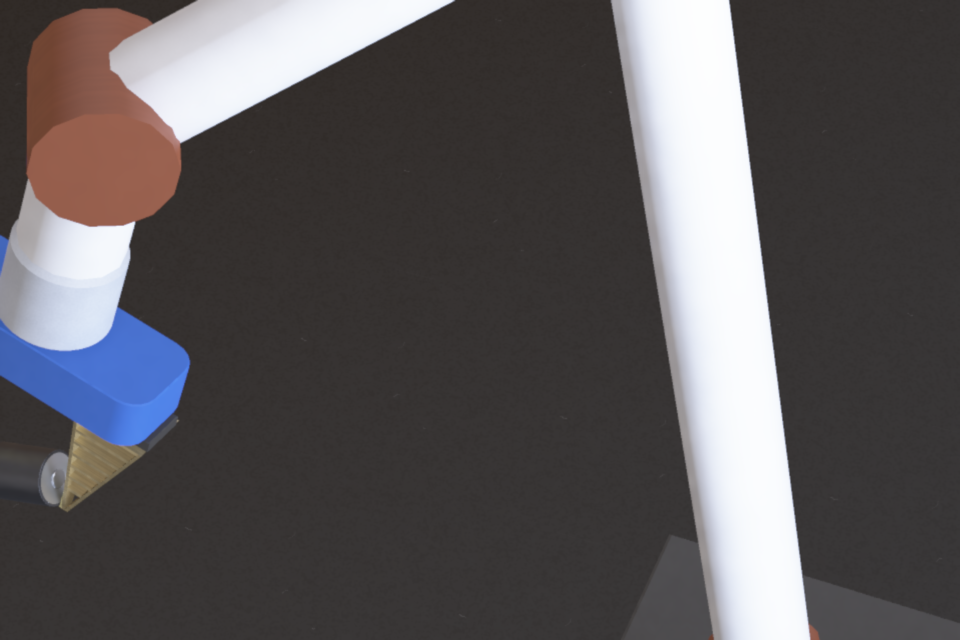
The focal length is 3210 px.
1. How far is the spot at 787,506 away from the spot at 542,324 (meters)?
1.58
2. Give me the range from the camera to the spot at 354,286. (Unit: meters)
3.12
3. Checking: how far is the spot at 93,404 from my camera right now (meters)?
1.38
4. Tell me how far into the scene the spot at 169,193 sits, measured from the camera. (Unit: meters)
1.31
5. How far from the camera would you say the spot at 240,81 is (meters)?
1.29
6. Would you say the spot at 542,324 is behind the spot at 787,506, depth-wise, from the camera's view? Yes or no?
Yes
